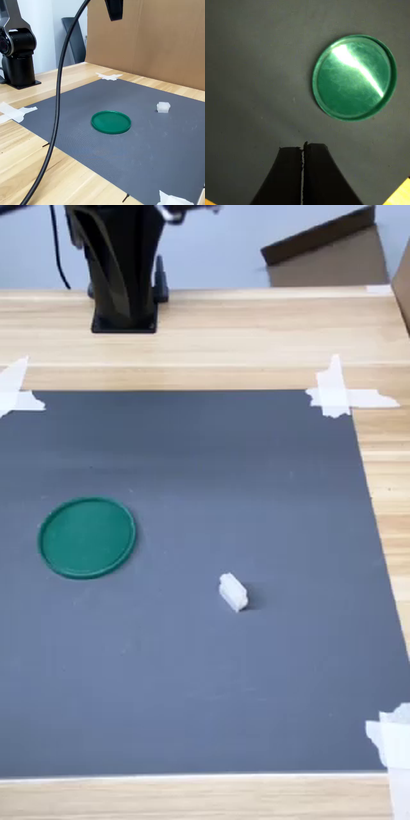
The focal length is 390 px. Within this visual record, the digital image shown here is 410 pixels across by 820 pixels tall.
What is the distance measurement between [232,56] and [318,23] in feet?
0.242

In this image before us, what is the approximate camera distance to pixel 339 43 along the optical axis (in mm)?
322

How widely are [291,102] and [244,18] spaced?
0.077 metres

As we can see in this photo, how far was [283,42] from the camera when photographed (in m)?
0.313

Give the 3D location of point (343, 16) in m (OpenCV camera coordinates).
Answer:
(0.029, -0.070, 0.318)

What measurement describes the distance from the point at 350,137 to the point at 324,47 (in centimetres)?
8.3

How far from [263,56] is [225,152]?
8.6 centimetres

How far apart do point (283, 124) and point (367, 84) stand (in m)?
0.080

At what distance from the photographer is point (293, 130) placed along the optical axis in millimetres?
332

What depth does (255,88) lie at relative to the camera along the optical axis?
1.040ft

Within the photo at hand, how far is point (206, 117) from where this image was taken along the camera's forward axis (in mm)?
314

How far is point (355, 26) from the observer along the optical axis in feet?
1.056

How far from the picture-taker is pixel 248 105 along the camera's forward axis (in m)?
0.318

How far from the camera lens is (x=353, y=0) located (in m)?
0.317

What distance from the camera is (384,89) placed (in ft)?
1.118

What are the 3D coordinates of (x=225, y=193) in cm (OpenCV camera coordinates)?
(-7.1, 7.8, 33.2)

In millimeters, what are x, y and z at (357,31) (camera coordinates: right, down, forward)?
(41, -59, 323)

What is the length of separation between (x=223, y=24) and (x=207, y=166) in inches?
4.63
